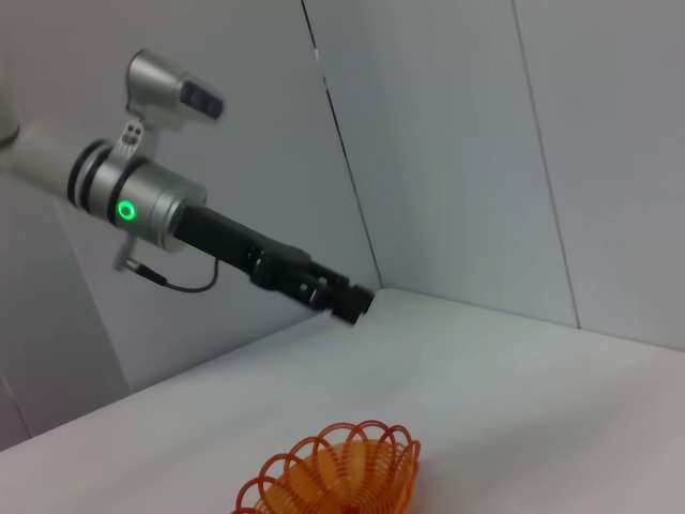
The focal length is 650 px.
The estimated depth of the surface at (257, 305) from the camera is 942 millimetres.
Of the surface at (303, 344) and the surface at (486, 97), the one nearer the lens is the surface at (486, 97).
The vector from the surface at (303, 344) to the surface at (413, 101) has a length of 343 millimetres.
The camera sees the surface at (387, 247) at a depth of 963 millimetres.
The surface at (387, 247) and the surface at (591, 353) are 407 millimetres apart.
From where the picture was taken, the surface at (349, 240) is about 995 millimetres away.
